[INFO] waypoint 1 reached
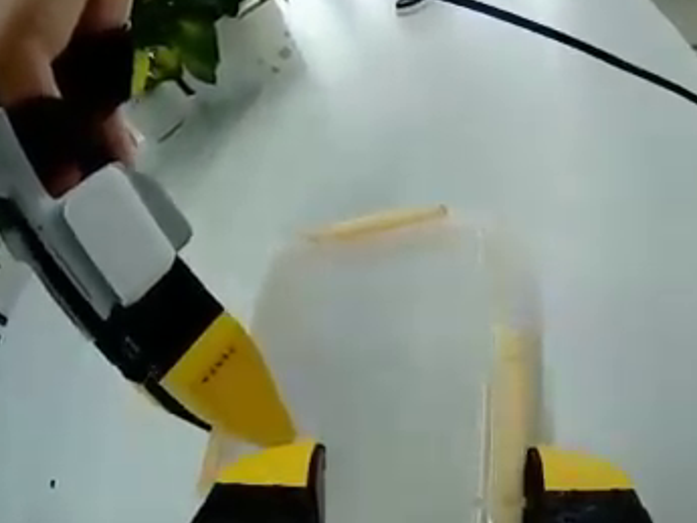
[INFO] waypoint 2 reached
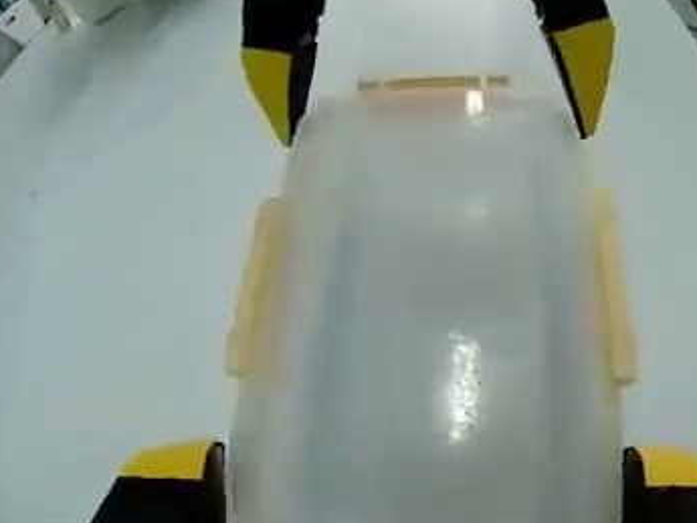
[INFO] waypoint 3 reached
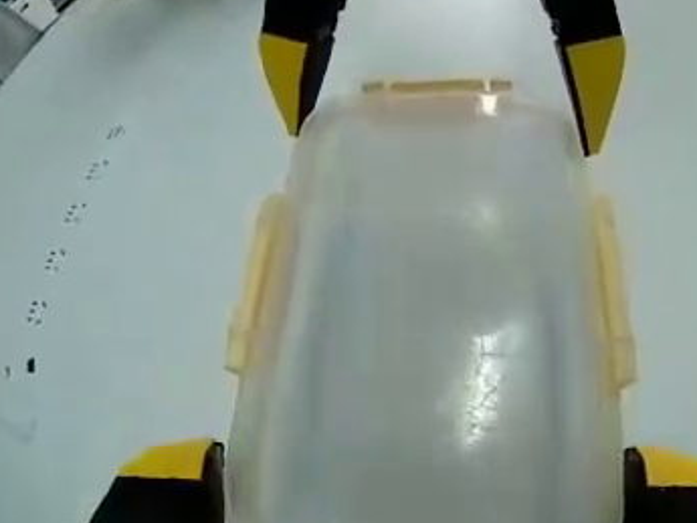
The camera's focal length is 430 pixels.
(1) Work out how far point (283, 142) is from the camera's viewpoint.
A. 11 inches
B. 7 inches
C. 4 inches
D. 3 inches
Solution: A
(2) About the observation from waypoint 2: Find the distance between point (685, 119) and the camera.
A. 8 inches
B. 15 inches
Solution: A
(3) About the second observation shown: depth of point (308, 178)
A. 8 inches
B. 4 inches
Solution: A
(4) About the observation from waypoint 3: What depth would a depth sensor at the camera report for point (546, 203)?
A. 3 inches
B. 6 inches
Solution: B
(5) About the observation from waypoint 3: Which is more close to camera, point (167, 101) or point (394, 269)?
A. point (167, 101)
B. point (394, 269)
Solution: B
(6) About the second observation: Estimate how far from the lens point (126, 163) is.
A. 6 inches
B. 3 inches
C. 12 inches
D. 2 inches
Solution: C
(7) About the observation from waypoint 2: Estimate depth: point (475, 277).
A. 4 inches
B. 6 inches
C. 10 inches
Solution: B
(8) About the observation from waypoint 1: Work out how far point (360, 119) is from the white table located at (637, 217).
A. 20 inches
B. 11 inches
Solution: B
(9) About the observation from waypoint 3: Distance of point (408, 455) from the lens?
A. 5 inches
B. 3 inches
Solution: A
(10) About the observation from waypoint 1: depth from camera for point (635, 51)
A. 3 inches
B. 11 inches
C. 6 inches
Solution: B
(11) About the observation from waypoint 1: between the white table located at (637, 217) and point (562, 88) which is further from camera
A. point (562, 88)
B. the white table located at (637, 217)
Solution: A
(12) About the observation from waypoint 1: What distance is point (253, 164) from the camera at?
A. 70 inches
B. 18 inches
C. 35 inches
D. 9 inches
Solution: B
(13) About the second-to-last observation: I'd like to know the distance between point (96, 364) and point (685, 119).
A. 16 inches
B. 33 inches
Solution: A
